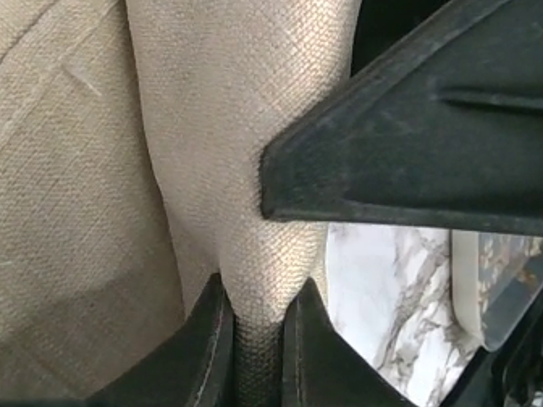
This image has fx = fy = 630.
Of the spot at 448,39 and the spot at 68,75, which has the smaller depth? spot at 448,39
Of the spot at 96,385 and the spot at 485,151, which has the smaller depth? spot at 485,151
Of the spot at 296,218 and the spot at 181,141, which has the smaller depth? spot at 296,218
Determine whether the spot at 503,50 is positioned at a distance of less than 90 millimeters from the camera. No
